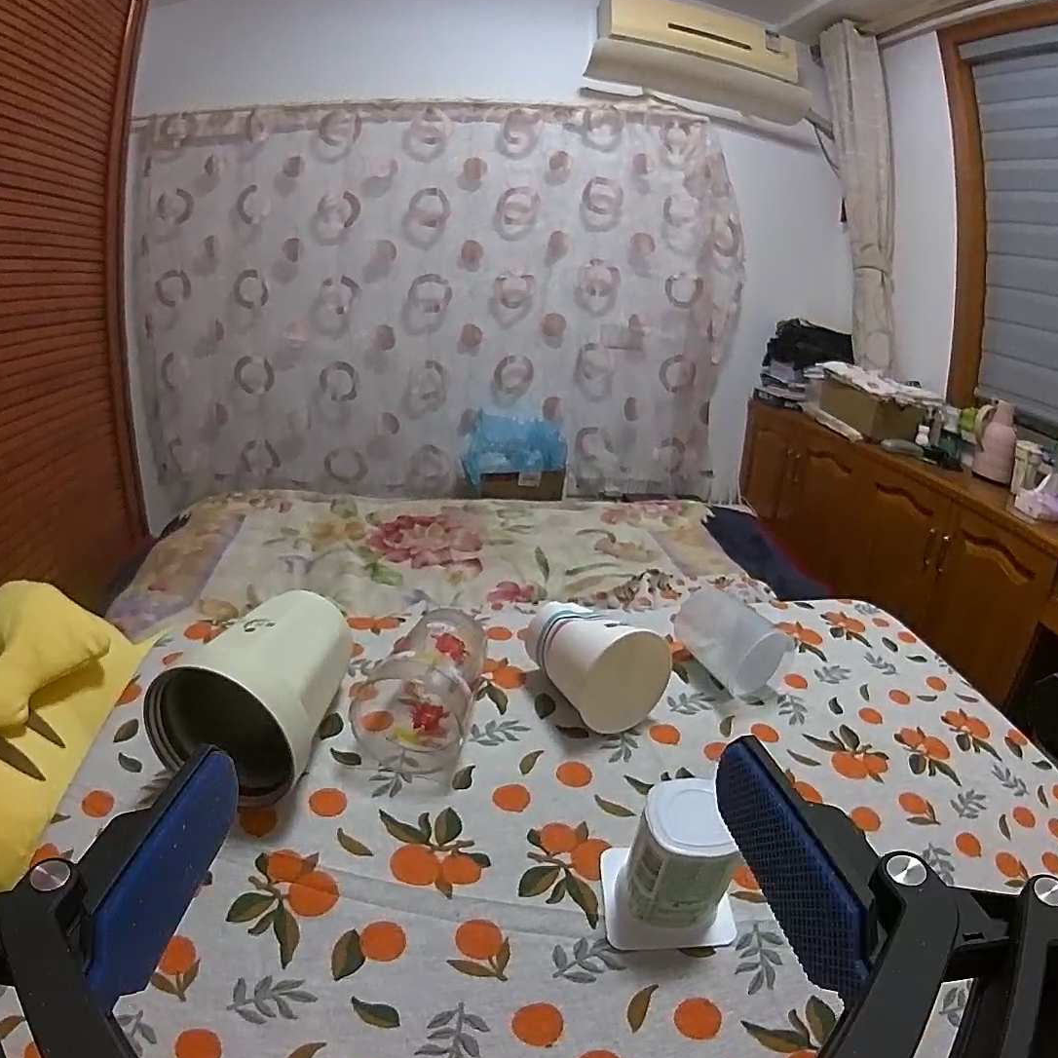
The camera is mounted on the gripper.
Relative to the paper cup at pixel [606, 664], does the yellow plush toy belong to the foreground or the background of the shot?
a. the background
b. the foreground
a.
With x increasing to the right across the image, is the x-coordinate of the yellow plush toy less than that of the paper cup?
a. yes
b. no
a.
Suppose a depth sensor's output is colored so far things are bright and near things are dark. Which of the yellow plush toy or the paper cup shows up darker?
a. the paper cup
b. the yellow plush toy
a.
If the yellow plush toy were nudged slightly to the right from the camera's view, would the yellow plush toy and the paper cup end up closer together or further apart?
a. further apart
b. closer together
b.
